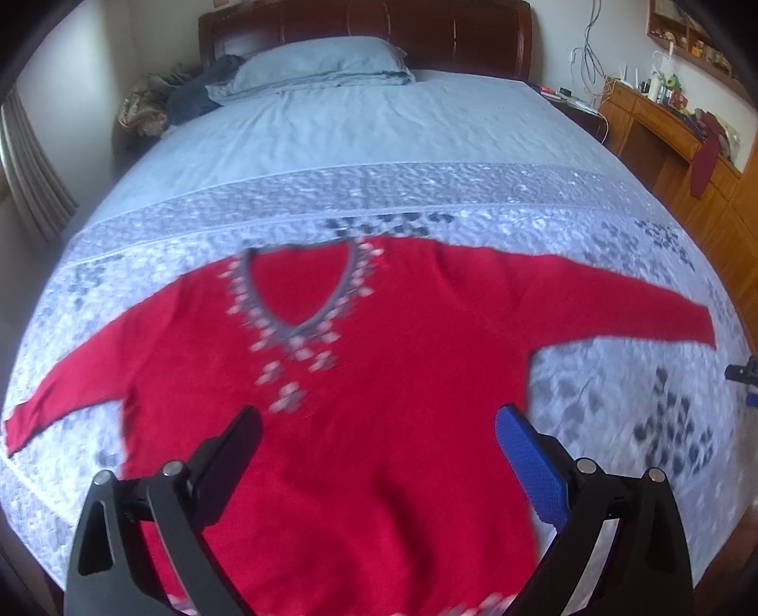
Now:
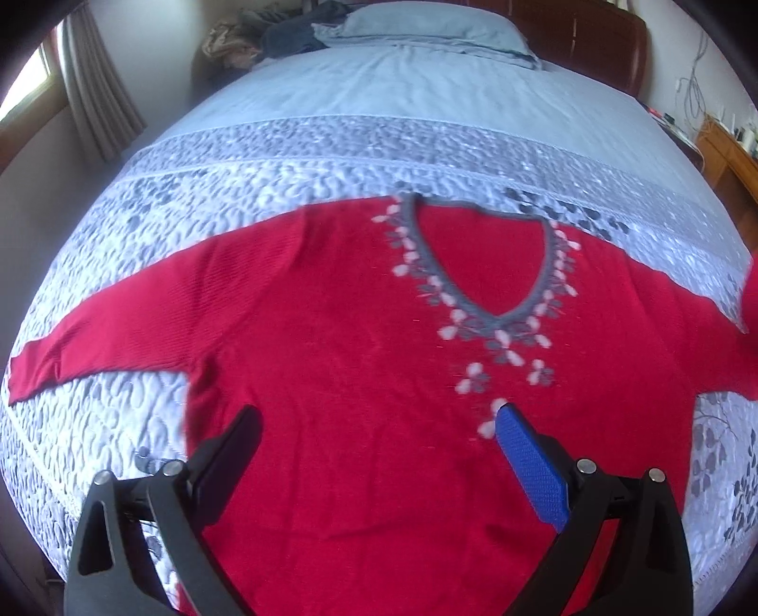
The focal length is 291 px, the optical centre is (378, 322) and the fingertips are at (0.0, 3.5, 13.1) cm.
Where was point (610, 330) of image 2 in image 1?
[401, 313]
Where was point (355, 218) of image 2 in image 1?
[210, 277]
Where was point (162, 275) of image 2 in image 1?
[101, 340]
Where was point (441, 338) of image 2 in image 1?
[252, 350]
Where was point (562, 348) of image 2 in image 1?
[349, 338]
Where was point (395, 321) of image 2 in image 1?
[227, 344]
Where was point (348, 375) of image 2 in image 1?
[201, 382]
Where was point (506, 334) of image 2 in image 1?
[301, 338]
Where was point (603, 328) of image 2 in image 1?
[393, 314]
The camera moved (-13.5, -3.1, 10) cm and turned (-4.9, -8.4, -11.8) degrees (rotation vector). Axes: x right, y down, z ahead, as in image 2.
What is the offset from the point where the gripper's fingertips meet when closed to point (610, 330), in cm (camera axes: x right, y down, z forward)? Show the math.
In image 1: (401, 313)
Lens distortion: too large to triangulate
Depth ≈ 19.8 cm
Right of the camera ≈ 20.6 cm
Down from the camera ≈ 0.7 cm
From the fingertips = (right, down, depth) - fingertips = (20.6, 0.7, 19.8) - (0.0, 3.5, 13.1) = (20.6, -2.8, 6.7) cm
Between the fingers? no
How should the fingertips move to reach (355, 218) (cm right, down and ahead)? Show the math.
In image 1: (210, 277)
Lens distortion: too large to triangulate
Depth ≈ 27.1 cm
Right of the camera ≈ -2.3 cm
Down from the camera ≈ -10.2 cm
From the fingertips = (right, down, depth) - fingertips = (-2.3, -10.2, 27.1) - (0.0, 3.5, 13.1) = (-2.3, -13.7, 14.0) cm
Between the fingers? no
